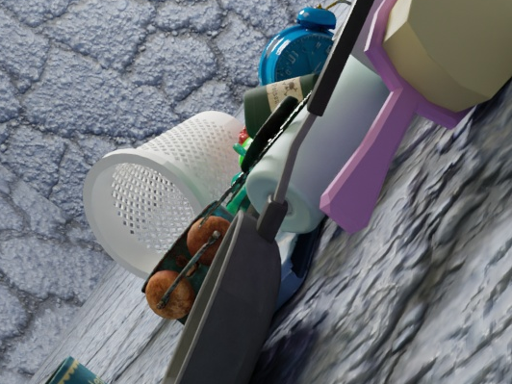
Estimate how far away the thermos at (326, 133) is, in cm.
72.4
